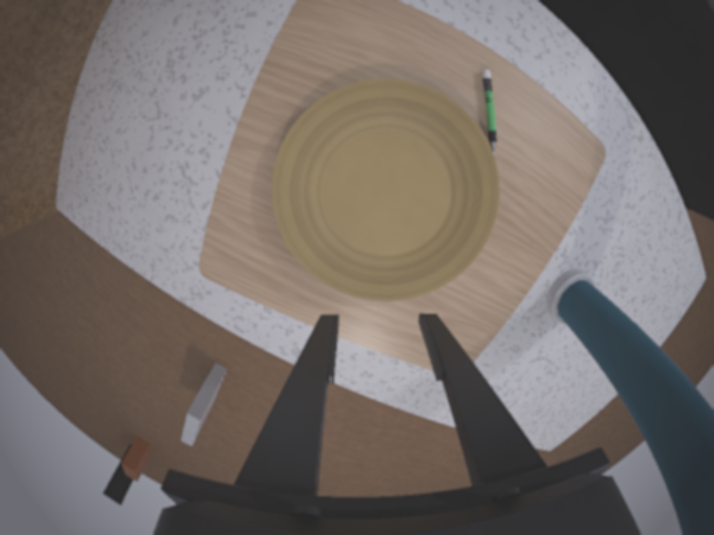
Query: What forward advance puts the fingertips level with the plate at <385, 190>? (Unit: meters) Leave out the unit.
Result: 0.235
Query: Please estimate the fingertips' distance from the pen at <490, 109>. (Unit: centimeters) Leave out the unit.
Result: 28.8
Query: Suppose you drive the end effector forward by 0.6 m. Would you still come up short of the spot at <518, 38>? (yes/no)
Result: No.
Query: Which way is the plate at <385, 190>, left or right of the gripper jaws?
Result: right
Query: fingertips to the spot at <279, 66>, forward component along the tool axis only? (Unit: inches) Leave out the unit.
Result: 9.5
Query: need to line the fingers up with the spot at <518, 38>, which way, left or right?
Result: right
